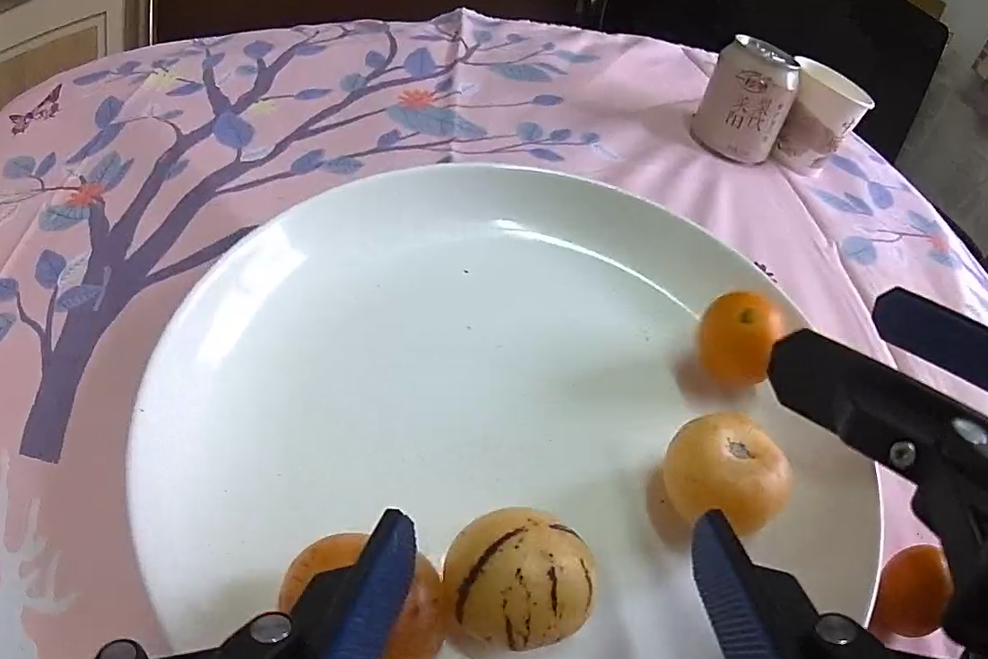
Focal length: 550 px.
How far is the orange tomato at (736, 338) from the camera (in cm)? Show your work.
Physical size: about 3.8 cm
Endpoints: (718, 382), (757, 293)
Size in pixels = sqrt((757 - 718)^2 + (382 - 293)^2) = 97 px
Depth = focal length * physical size / size in pixels = 550 * 3.8 / 97 = 21.5 cm
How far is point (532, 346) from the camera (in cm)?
21.8
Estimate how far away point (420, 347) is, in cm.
20.6
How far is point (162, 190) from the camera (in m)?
0.23
